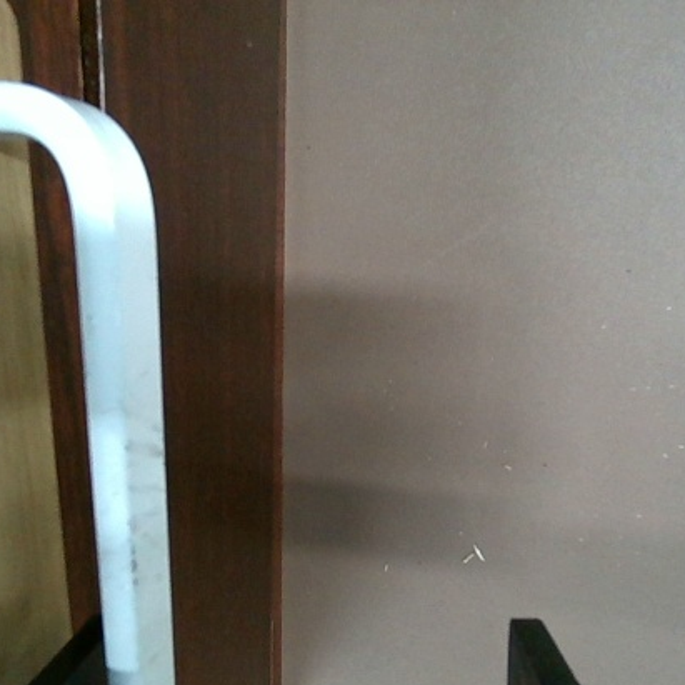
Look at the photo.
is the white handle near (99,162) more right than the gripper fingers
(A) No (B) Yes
(A)
